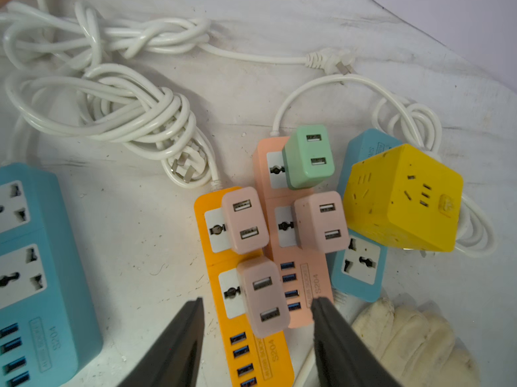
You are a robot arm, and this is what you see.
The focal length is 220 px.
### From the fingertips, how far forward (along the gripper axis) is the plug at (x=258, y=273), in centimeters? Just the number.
4.4

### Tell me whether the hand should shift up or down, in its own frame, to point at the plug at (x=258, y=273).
down

